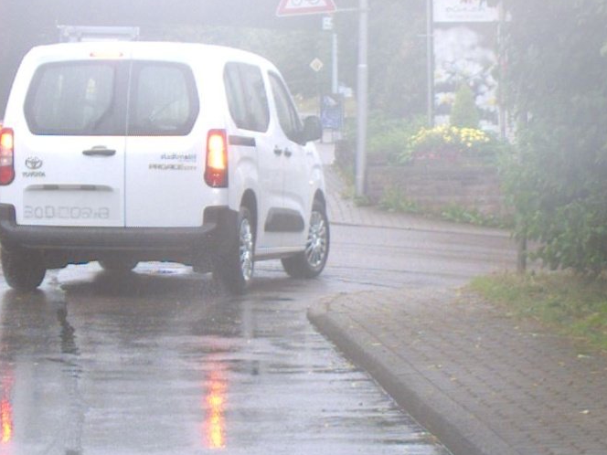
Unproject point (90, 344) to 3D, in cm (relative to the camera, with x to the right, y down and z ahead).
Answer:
(-149, 82, 2196)

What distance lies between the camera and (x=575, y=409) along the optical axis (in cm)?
1326

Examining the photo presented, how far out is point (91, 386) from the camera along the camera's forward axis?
72.2 feet

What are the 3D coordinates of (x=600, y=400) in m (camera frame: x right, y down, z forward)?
(1.27, 0.73, 13.53)

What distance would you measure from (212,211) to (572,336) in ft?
18.1

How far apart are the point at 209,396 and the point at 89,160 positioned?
1.85 m

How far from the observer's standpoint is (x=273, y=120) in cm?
2187

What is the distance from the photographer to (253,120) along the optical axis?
21907 mm

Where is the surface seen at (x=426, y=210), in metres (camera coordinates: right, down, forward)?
(1.46, -0.20, 37.36)

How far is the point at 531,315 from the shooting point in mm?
17985

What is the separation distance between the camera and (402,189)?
3860cm

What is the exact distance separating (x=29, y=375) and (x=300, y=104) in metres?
3.18

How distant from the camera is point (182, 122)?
21834 mm

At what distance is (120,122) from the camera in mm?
21837

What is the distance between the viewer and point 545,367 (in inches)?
600

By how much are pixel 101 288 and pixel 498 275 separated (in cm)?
312

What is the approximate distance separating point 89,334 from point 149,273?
603 millimetres
